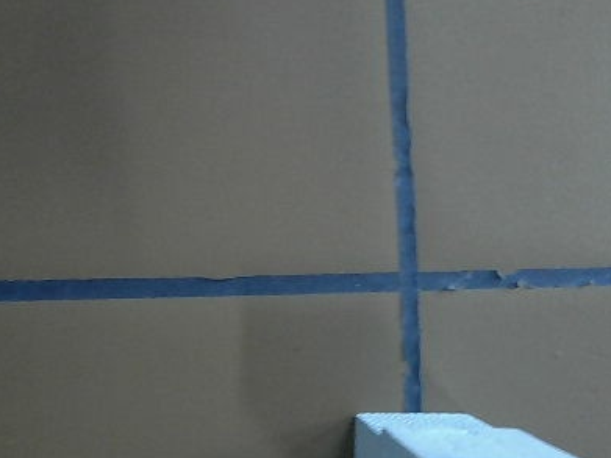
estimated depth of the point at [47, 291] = 34.3 centimetres
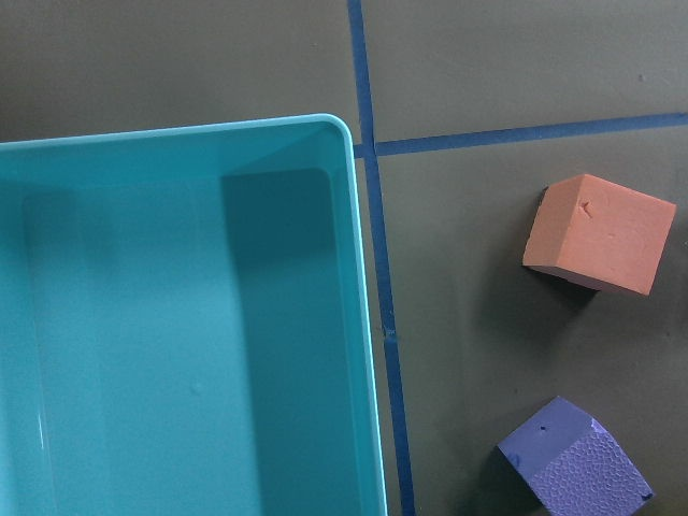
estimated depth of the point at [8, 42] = 35.4 centimetres
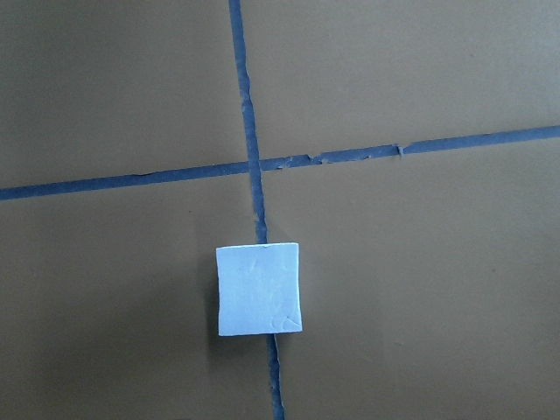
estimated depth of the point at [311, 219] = 34.7 centimetres
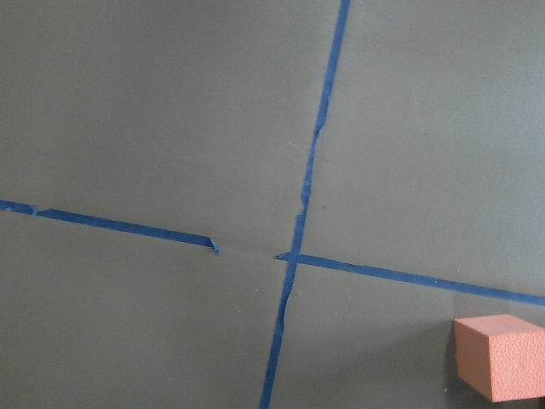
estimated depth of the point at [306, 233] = 41.2 centimetres
